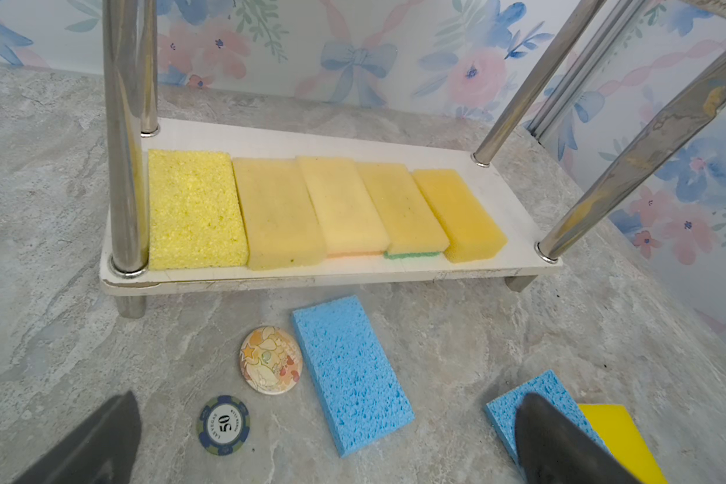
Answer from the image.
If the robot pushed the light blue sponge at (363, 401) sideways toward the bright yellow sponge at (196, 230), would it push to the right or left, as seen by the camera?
left
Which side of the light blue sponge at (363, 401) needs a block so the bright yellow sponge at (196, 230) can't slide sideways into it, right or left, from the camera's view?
left
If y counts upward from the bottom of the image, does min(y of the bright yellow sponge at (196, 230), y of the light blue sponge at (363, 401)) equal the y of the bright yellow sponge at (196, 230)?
no
